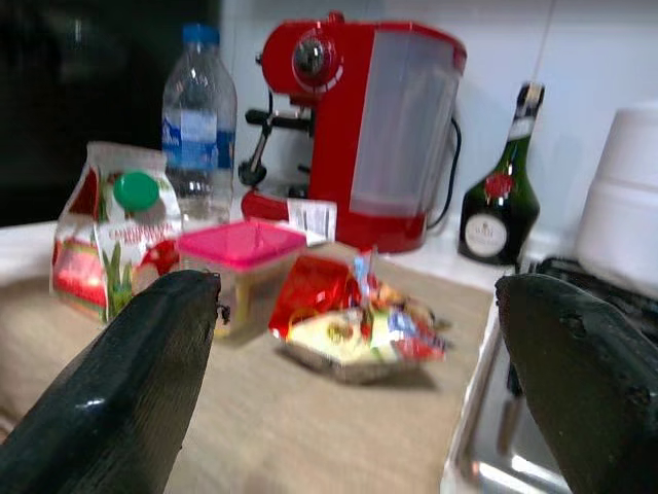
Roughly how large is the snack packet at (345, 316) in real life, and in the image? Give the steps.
True size ≈ 8.6 cm
Edges: (292, 268), (402, 368)
Size in pixels = √((402 − 292)² + (368 − 268)²) = 149 px
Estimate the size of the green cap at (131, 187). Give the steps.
True size ≈ 2.7 cm
Edges: (121, 176), (150, 206)
Size in pixels = √((150 − 121)² + (206 − 176)²) = 42 px
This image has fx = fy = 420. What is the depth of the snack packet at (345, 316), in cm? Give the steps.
Depth = focal length × true size / size in pixels = 420 × 8.6 / 149 = 24.2 cm
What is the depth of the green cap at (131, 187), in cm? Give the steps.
Depth = focal length × true size / size in pixels = 420 × 2.7 / 42 = 27.0 cm
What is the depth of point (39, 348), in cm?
25.5
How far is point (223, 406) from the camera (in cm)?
21.8
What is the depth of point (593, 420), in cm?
6.7
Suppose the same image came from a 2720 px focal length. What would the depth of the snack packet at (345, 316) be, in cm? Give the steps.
Depth = focal length × true size / size in pixels = 2720 × 8.6 / 149 = 157.0 cm
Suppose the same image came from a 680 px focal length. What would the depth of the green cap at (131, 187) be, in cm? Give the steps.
Depth = focal length × true size / size in pixels = 680 × 2.7 / 42 = 43.7 cm
